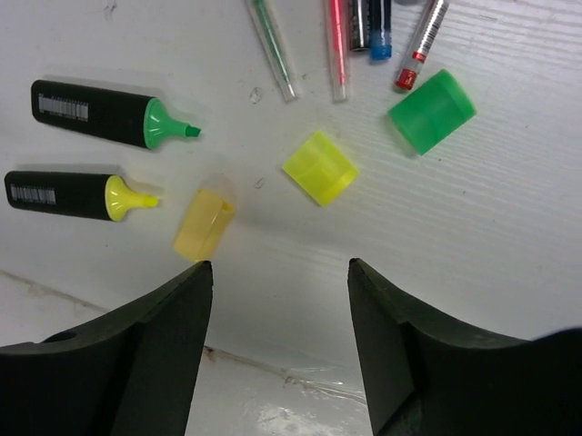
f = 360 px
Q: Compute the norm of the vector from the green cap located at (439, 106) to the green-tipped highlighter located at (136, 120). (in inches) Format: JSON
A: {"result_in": 5.8}
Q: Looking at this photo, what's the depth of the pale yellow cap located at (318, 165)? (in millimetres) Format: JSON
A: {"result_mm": 182}
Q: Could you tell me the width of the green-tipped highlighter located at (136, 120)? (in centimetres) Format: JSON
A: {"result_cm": 2.6}
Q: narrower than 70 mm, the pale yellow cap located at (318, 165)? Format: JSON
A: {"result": true}
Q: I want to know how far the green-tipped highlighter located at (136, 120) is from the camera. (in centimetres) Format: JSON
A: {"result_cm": 18.3}
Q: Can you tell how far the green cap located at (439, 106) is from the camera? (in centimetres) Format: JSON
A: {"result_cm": 16.1}
